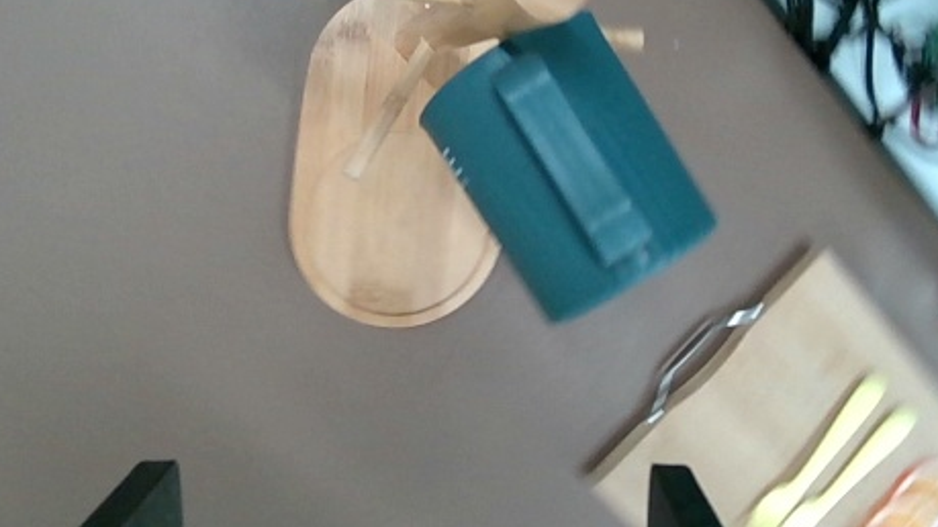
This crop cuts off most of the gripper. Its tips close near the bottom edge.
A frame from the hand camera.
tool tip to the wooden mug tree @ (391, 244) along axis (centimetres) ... 35.0
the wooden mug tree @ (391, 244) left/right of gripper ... left
